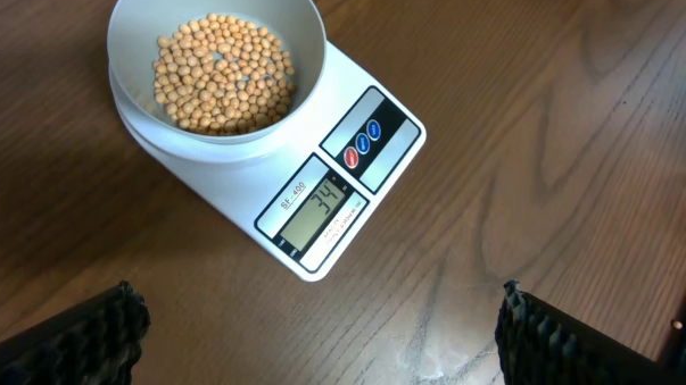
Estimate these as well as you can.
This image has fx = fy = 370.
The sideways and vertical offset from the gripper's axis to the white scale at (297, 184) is 1.9 cm to the left and 4.5 cm down.
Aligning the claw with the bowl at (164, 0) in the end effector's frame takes 10.0 cm to the left and 7.3 cm up.
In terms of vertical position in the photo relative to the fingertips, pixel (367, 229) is further up.
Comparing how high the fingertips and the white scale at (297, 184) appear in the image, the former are lower.
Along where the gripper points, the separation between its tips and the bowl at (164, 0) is 18.3 cm.
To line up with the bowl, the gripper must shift left.
